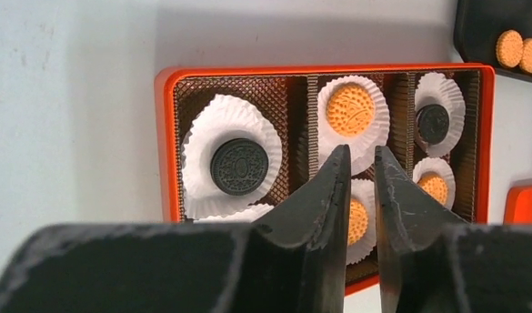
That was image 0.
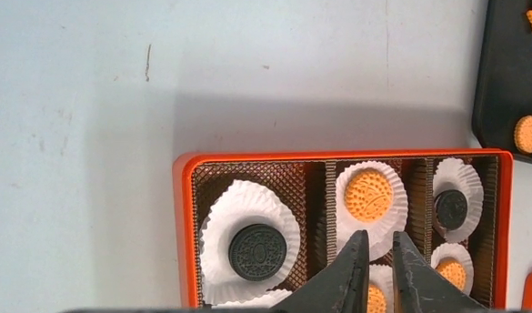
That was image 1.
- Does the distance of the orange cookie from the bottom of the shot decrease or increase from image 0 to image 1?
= decrease
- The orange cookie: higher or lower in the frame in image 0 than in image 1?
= higher
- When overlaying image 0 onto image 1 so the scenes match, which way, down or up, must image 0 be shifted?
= down
